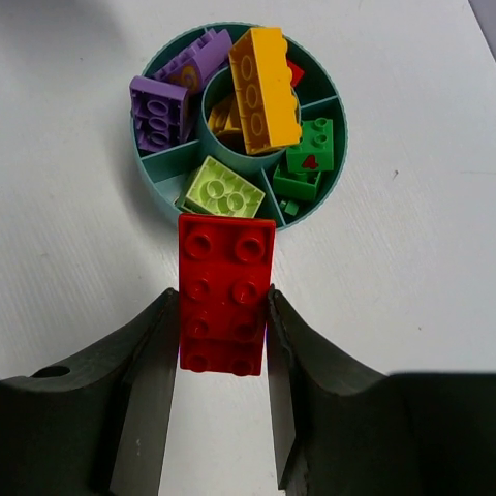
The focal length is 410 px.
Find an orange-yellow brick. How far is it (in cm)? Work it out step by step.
Location: (257, 57)
Edge pixels: (254, 27), (274, 149)
Apparent size = sqrt((274 - 254)^2 + (149 - 27)^2) = 124 px
Physical size ≈ 6.5 cm
Depth = focal length * physical size / apparent size = 410 * 6.5 / 124 = 21.5 cm
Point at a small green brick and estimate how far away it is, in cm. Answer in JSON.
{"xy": [315, 145], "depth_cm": 27.0}
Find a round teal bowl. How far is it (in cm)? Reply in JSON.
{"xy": [165, 169], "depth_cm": 29.7}
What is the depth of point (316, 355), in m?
0.086
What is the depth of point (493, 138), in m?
0.421
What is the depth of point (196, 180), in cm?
26.2
